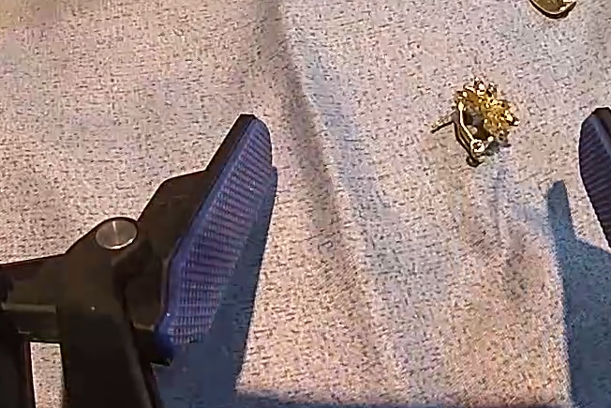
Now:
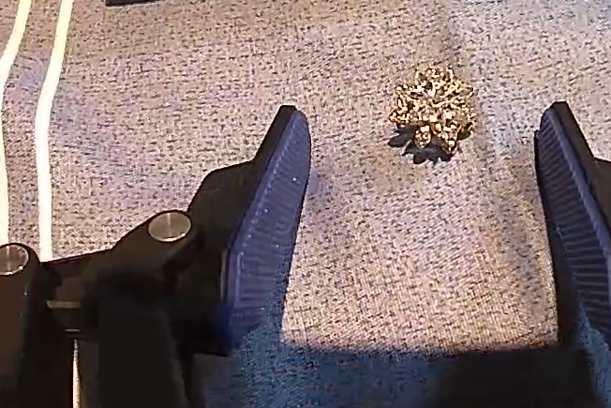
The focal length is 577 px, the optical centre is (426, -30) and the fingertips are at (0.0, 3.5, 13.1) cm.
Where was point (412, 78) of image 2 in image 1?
[244, 35]
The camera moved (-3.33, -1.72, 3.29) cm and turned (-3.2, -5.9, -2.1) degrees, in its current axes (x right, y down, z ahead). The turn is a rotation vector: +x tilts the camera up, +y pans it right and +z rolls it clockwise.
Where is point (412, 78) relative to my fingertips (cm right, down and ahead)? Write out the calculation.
Same point in image 1: (244, 35)
Lens distortion: too large to triangulate
Depth ≈ 13.1 cm
Right of the camera = (x - centre x) · depth / focal length = (412 - 426) · 13.1 / 577 = -0.3 cm
Down from the camera = (y - centre y) · depth / focal length = (78 - (-30)) · 13.1 / 577 = 2.5 cm
Offset = (right, down, depth) - fingertips = (-0.3, 2.5, 13.1) - (0.0, 3.5, 13.1) = (-0.3, -1.0, 0.0) cm
Between the fingers? yes
